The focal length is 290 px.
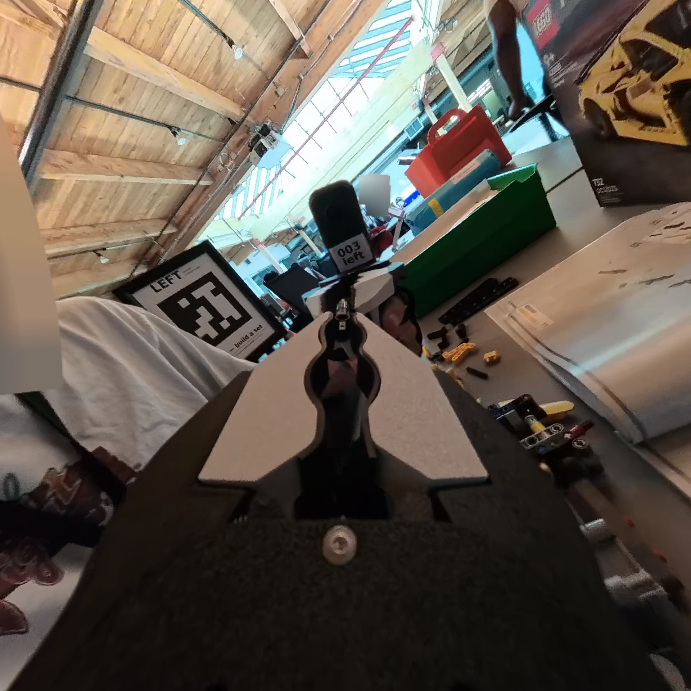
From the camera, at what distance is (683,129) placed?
0.854 ft

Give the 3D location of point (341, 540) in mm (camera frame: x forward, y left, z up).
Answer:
(52, 1, -35)

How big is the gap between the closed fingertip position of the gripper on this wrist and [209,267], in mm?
694

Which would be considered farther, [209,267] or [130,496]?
[209,267]

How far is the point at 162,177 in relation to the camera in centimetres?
404.4

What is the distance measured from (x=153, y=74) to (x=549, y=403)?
415.6 centimetres

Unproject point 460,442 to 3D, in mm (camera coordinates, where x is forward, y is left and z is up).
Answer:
(72, -29, -24)

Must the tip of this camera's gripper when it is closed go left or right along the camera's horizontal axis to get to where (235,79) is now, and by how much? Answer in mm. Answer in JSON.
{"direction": "left", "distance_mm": 1463}

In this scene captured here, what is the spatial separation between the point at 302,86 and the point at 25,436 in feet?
18.389

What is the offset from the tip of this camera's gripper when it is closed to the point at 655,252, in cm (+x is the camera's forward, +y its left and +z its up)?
(12.1, -29.4, 7.3)

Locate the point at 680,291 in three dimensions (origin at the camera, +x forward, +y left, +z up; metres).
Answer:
(0.197, -0.227, 0.037)

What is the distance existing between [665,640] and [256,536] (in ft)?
0.526

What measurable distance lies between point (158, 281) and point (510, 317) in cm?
71.0

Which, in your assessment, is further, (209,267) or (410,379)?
(209,267)

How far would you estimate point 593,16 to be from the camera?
272 millimetres

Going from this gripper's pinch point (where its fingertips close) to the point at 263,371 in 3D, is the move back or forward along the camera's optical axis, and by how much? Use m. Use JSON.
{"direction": "back", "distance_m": 0.057}

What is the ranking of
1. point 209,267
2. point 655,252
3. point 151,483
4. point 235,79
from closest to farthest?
point 151,483, point 655,252, point 209,267, point 235,79

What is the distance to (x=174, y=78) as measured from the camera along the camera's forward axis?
303.4 centimetres

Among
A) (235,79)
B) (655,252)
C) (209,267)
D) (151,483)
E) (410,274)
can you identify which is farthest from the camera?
(235,79)

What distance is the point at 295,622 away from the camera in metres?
0.041

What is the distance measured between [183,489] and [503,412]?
0.724ft

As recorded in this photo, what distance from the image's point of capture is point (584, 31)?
0.942 feet

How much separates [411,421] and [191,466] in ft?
0.180

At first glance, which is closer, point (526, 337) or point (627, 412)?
point (627, 412)

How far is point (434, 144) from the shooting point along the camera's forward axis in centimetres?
121.4

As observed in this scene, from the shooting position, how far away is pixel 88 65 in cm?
256.0

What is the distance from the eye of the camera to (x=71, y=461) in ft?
0.876
